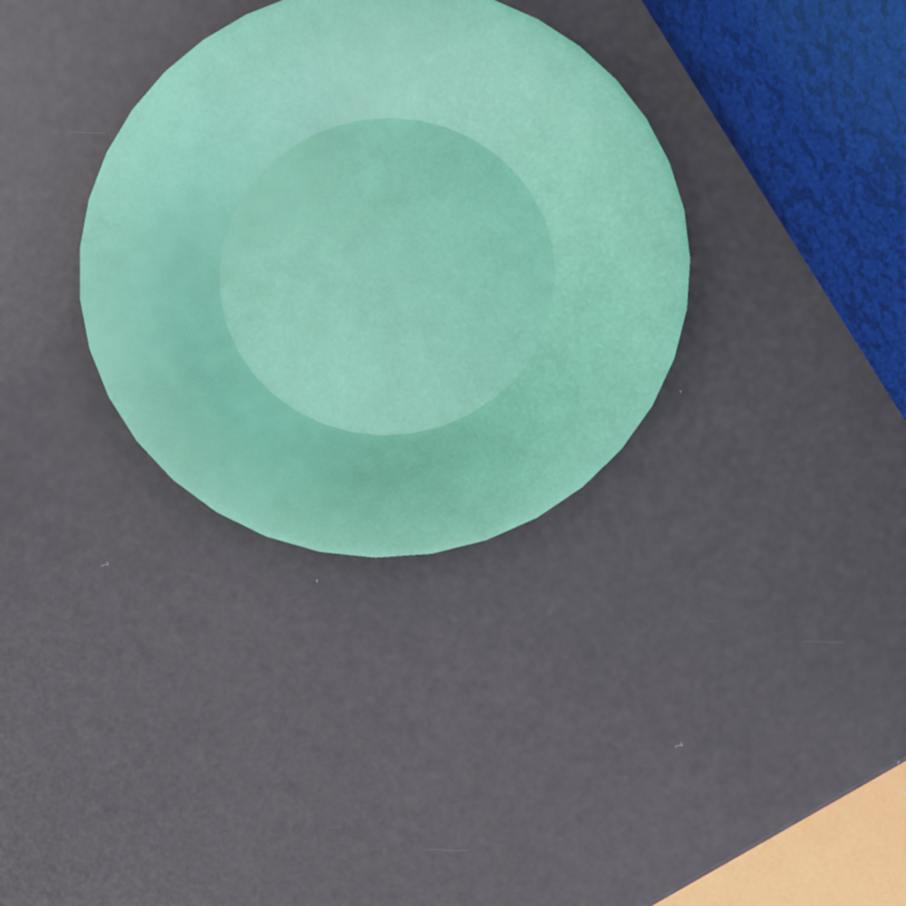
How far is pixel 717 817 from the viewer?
41.4 centimetres

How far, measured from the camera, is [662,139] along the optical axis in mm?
469

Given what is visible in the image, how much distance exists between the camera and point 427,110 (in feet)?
1.53

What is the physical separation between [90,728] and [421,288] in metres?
0.20

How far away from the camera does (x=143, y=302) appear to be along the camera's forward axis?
0.44m

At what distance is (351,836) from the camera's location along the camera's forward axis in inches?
16.22

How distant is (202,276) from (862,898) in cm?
82.3

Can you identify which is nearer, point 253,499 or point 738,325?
point 253,499

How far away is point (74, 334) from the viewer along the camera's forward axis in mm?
451

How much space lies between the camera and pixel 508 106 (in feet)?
1.51

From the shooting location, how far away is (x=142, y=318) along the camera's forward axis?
1.433ft

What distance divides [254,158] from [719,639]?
0.841 feet

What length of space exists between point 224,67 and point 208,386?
12.6 cm

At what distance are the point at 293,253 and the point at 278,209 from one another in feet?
0.06

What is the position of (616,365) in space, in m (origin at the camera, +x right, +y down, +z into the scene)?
(0.060, -0.032, 0.433)

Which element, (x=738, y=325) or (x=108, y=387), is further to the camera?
(x=738, y=325)

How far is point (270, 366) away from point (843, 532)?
22.3 cm

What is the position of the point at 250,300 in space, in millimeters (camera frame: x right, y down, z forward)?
(-78, -59, 450)

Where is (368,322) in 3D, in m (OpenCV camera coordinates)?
(-0.032, -0.050, 0.448)

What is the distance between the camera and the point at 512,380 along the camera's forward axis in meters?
0.44
